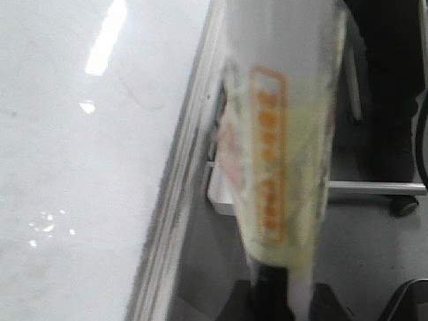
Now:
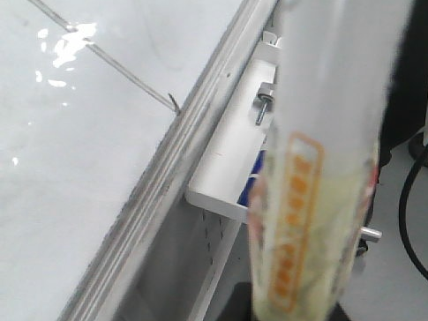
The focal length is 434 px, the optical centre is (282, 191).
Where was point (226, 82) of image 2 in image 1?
[208, 104]
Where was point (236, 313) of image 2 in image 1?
on the gripper
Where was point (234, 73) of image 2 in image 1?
[213, 94]
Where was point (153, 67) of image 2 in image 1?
[137, 114]
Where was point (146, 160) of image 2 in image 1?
[152, 200]
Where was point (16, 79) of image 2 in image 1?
[20, 166]
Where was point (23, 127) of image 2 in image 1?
[37, 205]
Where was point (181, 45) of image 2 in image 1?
[157, 85]
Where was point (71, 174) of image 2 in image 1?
[89, 232]
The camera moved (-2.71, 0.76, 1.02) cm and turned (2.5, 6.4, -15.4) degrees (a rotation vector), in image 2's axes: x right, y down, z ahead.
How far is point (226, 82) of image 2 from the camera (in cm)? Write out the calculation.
Match in image 1: (208, 104)
Lens distortion: small
Without the rotation = (208, 104) rotated by (-2.5, -6.4, 15.4) degrees = (182, 98)
Parallax in x = 182 - 226 = -44 px
Pixels from centre = 182 - 282 = -100 px
Depth = (focal length * move right - pixels from centre * move ahead) / parallax = (434 * (-2.71) - (-100) * 1.02) / (-44) = (-1176.14 - (-102)) / (-44) = -1074.14 / (-44) = 24.4 cm
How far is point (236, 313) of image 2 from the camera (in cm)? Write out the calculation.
Match in image 1: it moves with the camera, so can't triangulate
Estimated depth ~ 9.3 cm
